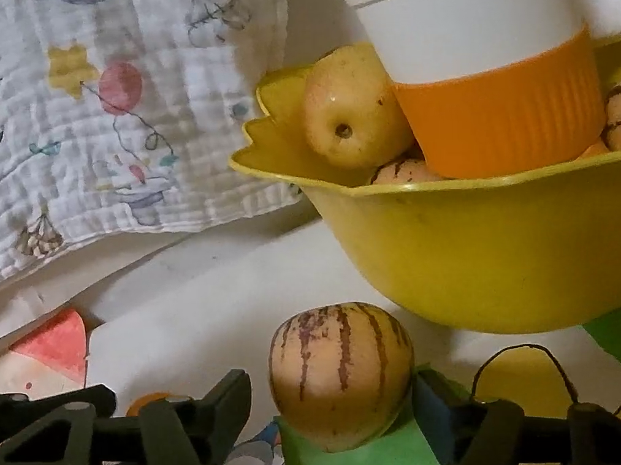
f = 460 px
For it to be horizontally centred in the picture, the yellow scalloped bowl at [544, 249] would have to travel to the left.
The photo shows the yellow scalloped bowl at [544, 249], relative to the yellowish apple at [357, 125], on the right.
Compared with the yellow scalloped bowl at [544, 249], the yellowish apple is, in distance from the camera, farther.
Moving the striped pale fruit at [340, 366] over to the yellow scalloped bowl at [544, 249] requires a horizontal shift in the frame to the right.
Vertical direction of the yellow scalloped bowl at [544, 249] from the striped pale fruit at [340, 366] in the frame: up
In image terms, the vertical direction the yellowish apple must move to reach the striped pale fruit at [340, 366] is down.
